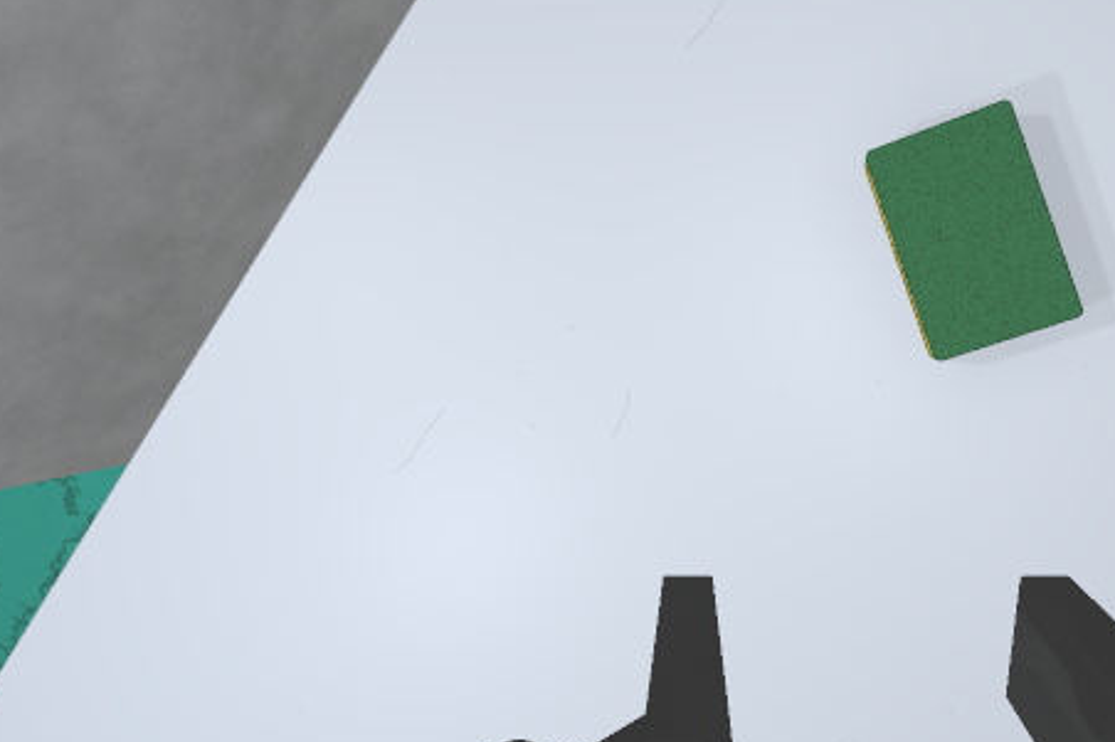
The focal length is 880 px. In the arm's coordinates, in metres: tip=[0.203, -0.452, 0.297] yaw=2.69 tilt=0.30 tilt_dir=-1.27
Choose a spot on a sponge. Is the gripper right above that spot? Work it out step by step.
Sponge: pixel (973, 232)
Where the gripper would land: (847, 423)
Gap right in the image ≈ 0.046 m
Gap up in the image ≈ 0.078 m
Image right, in the arm's axes = (cos(yaw), sin(yaw)) = (cos(2.69), sin(2.69)) = (-0.900, 0.436)
Image up, in the arm's axes = (-sin(yaw), cos(yaw)) = (-0.436, -0.900)
Move = gap right * image right + gap up * image up = 0.046 * (-0.900, 0.436) + 0.078 * (-0.436, -0.900) = (-0.075, -0.050) m
Goal = tip + move = (0.203, -0.452) + (-0.075, -0.050) = (0.128, -0.502) m
Distance to move = sqrt((-0.075)^2 + (-0.050)^2) = 0.090 m
Lined up (within 0.02 m)? 0.090 >= 0.02, so no
